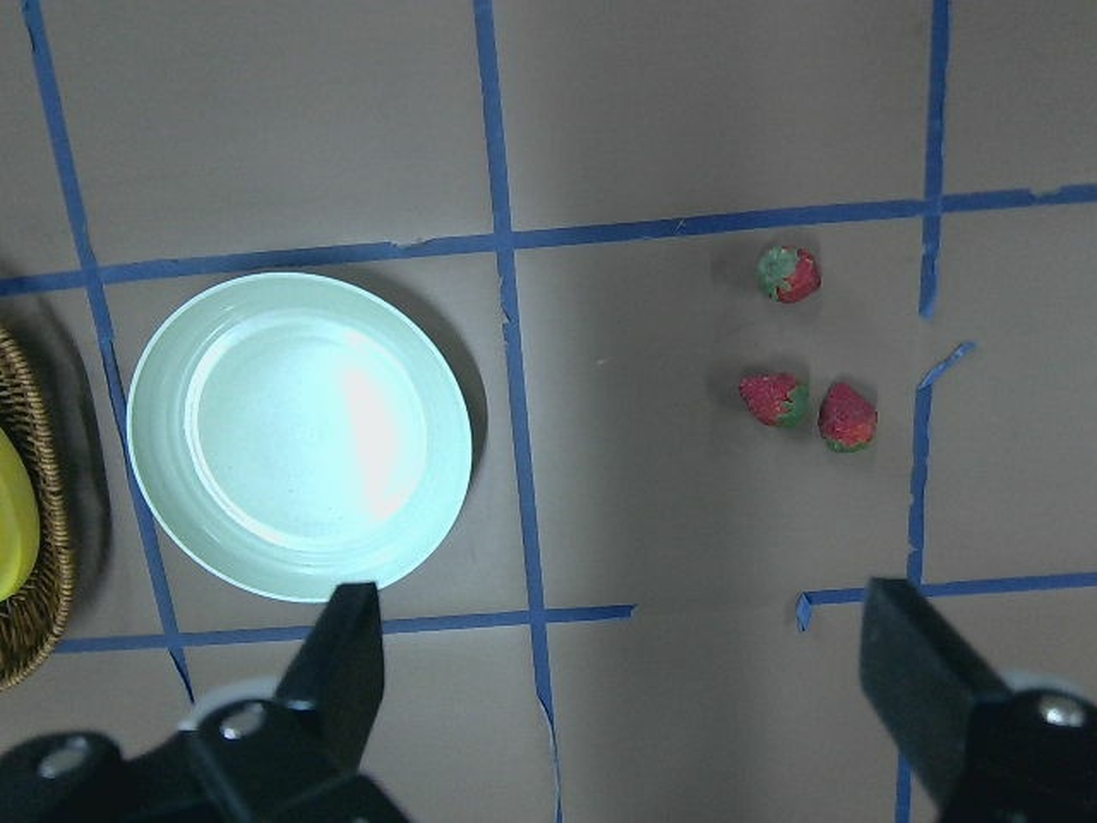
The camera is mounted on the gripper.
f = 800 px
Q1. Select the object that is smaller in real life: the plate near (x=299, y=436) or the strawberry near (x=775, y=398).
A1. The strawberry

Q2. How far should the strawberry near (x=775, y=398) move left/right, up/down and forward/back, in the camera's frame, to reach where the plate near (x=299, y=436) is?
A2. Left: 27.4 centimeters, down: 2.2 centimeters, forward: 2.9 centimeters

